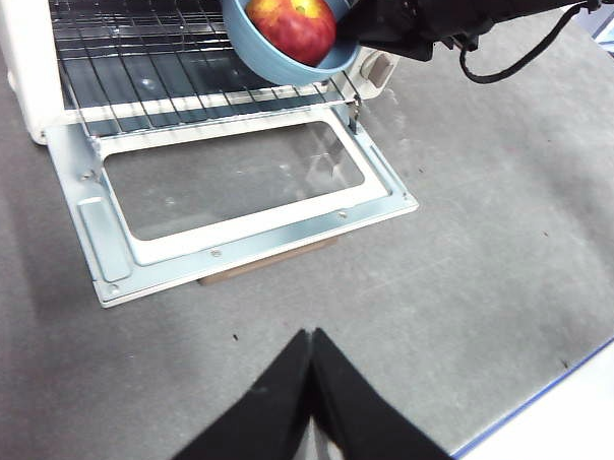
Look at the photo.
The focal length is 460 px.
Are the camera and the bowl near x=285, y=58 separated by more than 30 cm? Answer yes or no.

yes

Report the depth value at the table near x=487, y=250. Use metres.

around 0.51 m

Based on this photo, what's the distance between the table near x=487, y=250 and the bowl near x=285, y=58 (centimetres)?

around 30 cm

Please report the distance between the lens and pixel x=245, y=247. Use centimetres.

around 37 cm

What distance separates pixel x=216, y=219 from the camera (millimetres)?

around 423 mm

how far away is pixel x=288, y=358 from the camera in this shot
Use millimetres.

around 102 mm

